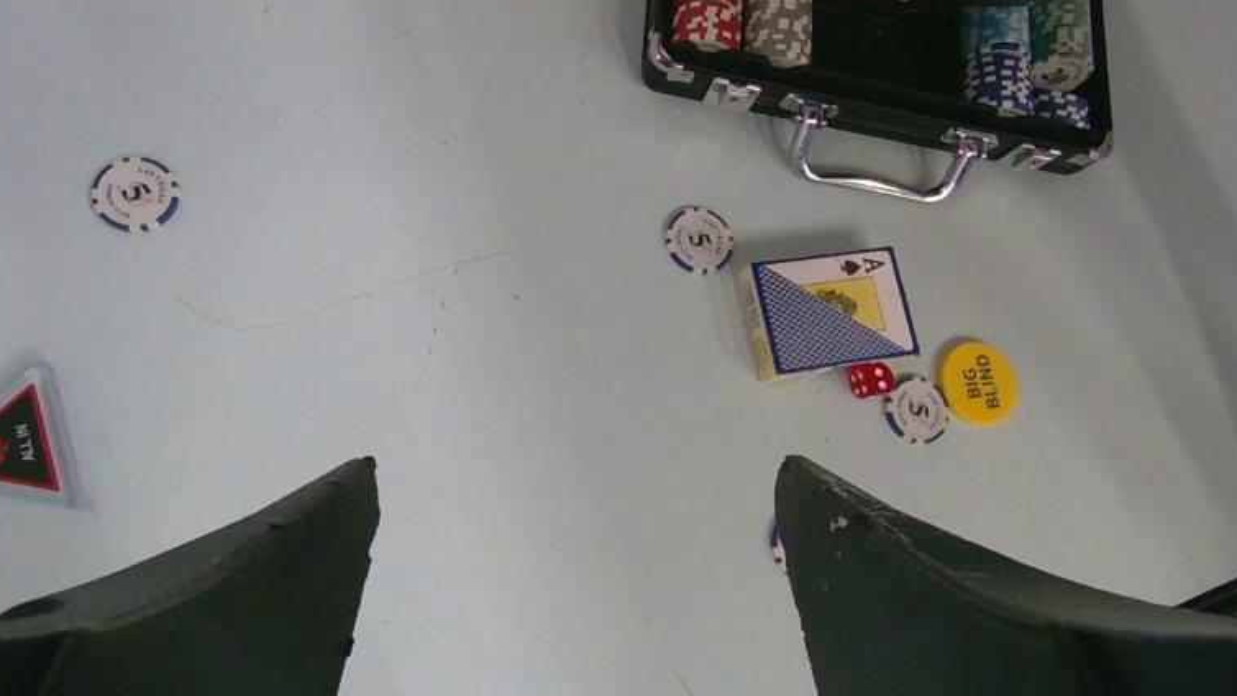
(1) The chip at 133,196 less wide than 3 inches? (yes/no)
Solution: Yes
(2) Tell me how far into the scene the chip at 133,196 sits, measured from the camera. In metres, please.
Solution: Its depth is about 0.355 metres.
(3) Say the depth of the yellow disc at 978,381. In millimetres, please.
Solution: That's 420 millimetres.
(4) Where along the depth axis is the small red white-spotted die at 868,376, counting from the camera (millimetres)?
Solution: The camera is 406 millimetres from the small red white-spotted die at 868,376.
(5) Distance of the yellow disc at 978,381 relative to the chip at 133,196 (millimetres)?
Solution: Best guess: 479 millimetres.
